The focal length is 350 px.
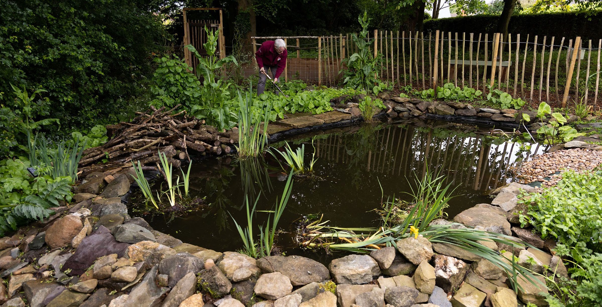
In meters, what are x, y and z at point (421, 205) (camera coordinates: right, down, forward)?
(0.94, 0.41, 2.76)

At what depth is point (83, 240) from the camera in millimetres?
2635

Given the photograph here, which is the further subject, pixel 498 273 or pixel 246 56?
pixel 246 56

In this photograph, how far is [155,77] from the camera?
574 centimetres

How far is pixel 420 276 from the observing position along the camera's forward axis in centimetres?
229

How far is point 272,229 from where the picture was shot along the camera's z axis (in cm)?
265

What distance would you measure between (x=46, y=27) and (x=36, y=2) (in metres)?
0.32

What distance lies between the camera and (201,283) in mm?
2281

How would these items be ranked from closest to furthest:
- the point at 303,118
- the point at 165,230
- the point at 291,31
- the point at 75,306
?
the point at 75,306 → the point at 165,230 → the point at 303,118 → the point at 291,31

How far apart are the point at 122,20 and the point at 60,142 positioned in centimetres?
295

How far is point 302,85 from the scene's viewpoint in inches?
337

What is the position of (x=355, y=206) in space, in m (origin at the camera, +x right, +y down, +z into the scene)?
(0.58, 0.56, 3.74)

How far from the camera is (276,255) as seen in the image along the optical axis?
289 centimetres

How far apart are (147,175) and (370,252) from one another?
121 inches

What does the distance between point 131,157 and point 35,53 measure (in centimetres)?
210

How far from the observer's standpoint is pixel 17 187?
3.01 meters

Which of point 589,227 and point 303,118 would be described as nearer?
point 589,227

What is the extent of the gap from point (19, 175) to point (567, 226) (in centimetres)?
456

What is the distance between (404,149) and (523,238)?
3048mm

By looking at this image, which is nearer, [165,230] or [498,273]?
[498,273]

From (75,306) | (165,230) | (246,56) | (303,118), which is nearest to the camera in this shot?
(75,306)

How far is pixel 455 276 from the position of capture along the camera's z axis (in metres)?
2.35

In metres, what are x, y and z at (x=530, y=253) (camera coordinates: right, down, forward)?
(1.58, 0.69, 2.44)
